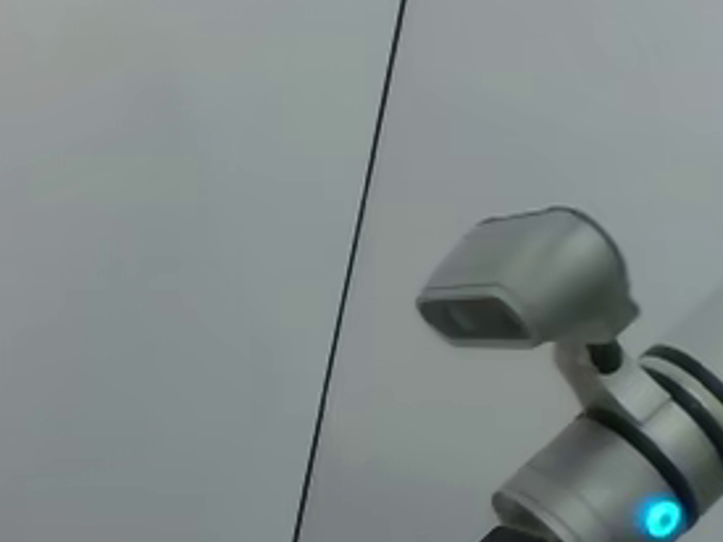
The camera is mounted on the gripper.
Prompt: Tell me: pixel 385,64 or pixel 222,127, which is nearer the camera?
Response: pixel 222,127

Prompt: Estimate how far pixel 548,98 lies from pixel 621,438 in the physical scene.
Response: 43.7 centimetres

Prompt: Is it the case that pixel 548,98 lies farther from the camera than pixel 232,140?
Response: yes

Prompt: Tell me: pixel 603,72 or pixel 621,438, which is nearer the camera?
Response: pixel 621,438

Prompt: Not the pixel distance, the real one: how far is pixel 232,140 from pixel 385,64?
Response: 20.8 centimetres

